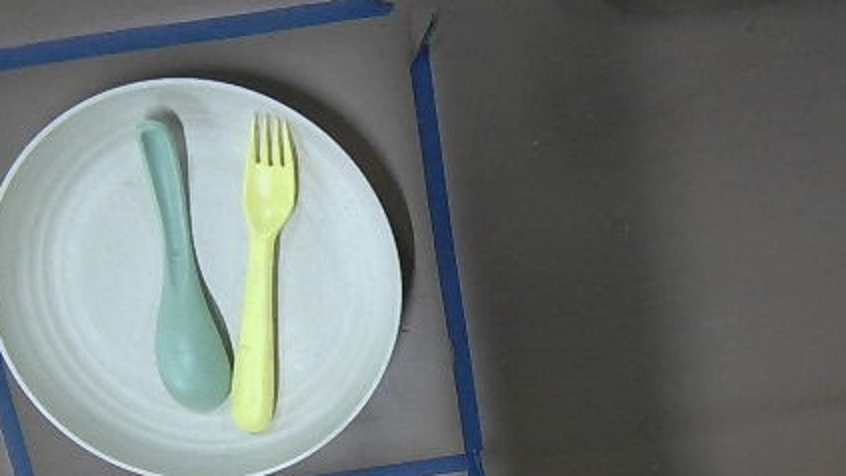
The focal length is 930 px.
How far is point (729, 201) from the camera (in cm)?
46.5
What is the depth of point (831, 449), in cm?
50.1
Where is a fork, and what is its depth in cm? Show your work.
Pixel: (269, 167)
Opposite edges: (255, 431), (275, 116)
Size in pixels = √((275 − 255)² + (431 − 116)²) = 316 px
Real size ≈ 15.9 cm
Distance from the camera = focal length × real size / size in pixels = 930 × 15.9 / 316 = 46.8 cm
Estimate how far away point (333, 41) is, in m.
0.44
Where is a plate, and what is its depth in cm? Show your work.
Pixel: (75, 231)
Opposite edges: (42, 131), (340, 429)
Size in pixels = √((340 − 42)² + (429 − 131)²) = 421 px
Real size ≈ 20.1 cm
Distance from the camera = focal length × real size / size in pixels = 930 × 20.1 / 421 = 44.4 cm
